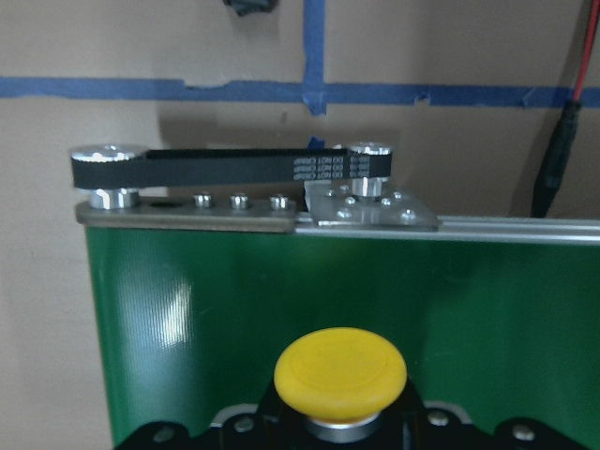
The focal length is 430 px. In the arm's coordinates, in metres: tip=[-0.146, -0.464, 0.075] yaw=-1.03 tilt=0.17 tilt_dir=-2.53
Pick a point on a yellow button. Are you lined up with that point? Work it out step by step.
Yellow button: at (338, 370)
Going straight down, the gripper lands at: (323, 285)
Error right in the picture ≈ -0.002 m
Error up in the picture ≈ 0.027 m (measured in the arm's xy plane; from this camera angle, the point appears below the landing spot)
Picture right, in the arm's axes = (cos(yaw), sin(yaw)) = (cos(-1.03), sin(-1.03)) = (0.515, -0.857)
Picture up, in the arm's axes = (-sin(yaw), cos(yaw)) = (0.857, 0.515)
Move = error right · picture right + error up · picture up = -0.002 · (0.515, -0.857) + 0.027 · (0.857, 0.515) = (0.022, 0.016) m
New position = tip + move = (-0.146, -0.464) + (0.022, 0.016) = (-0.124, -0.448) m
Distance to move = √(0.022² + 0.016²) = 0.027 m
Lined up (within 0.02 m)? 0.027 ≥ 0.02, so no
